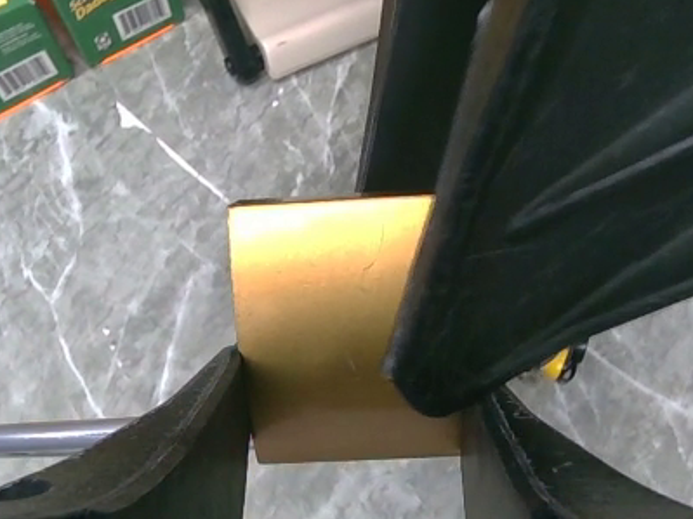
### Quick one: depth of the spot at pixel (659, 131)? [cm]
9.5 centimeters

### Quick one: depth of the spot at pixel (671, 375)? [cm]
38.1 centimeters

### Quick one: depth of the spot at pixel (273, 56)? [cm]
42.7 centimeters

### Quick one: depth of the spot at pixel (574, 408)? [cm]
37.3 centimeters

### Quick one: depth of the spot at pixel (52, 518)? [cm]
5.9 centimeters

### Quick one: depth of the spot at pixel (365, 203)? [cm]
13.1 centimeters

